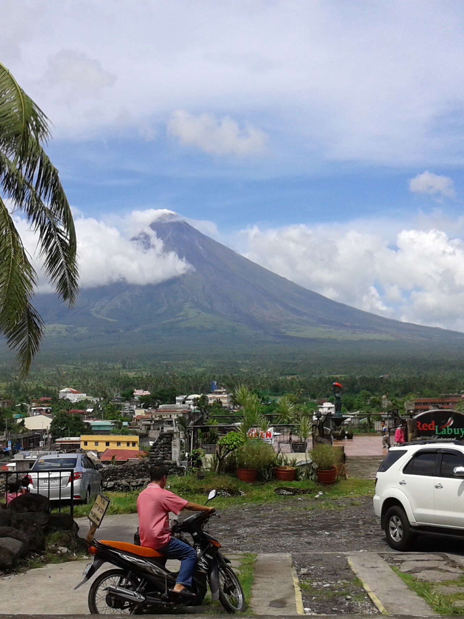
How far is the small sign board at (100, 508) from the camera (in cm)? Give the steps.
Edge pixels: (105, 496), (92, 524)
Actual span: about 29.9 cm
Span in pixels = sqrt((105 - 92)^2 + (524 - 496)^2) = 31 px
Focal length: about 730 px
Depth = focal length * actual span / span in pixels = 730 * 29.9 / 31 = 704.1 cm
